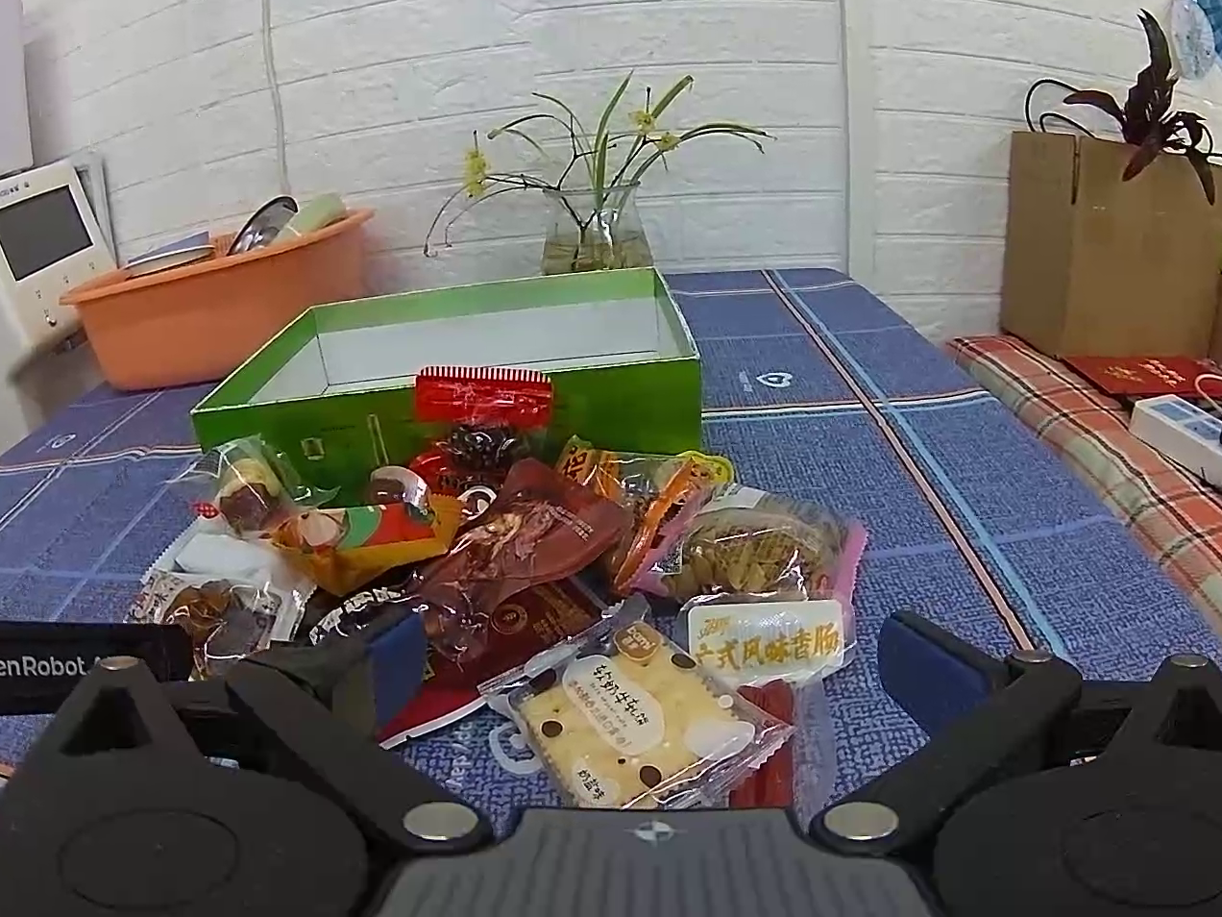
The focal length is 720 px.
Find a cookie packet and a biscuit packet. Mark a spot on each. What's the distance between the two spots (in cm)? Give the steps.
Cookie packet: pixel (746, 539), depth ≈ 27.0 cm
Biscuit packet: pixel (623, 717), depth ≈ 21.3 cm
Offset in the image plane ≈ 6.6 cm
Depth offset = 27.0 - 21.3 = 5.7 cm
Straight-line distance = sqrt(offset in the image plane^2 + depth offset^2) = sqrt(6.6^2 + 5.7^2) = 8.7 cm
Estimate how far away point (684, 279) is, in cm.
79.1
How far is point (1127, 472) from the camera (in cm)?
49.6
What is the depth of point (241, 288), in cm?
53.8
